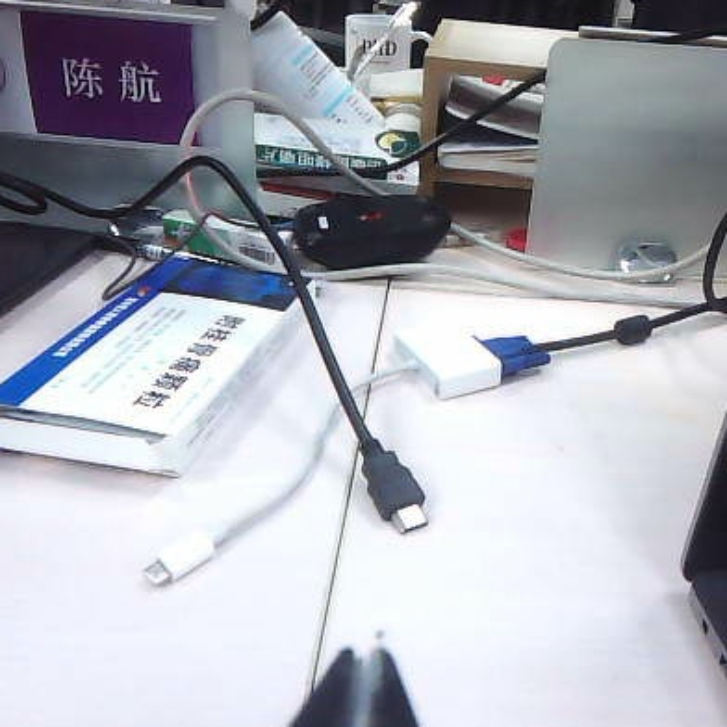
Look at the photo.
### With the gripper camera fixed, should the blue-and-white book be shifted right or left to centre it horizontally?
Right

### Is the purple name plate at (125,78) too wide for the jaws at an opening of 5.9 centimetres? Reply YES or NO.
YES

### Hey, in this wrist-cam shot, is the blue-and-white book down or up from the purple name plate at (125,78)?
Down

### Left or right: in which direction does the purple name plate at (125,78) need to move to be horizontally centred, with the camera kept still?
Right

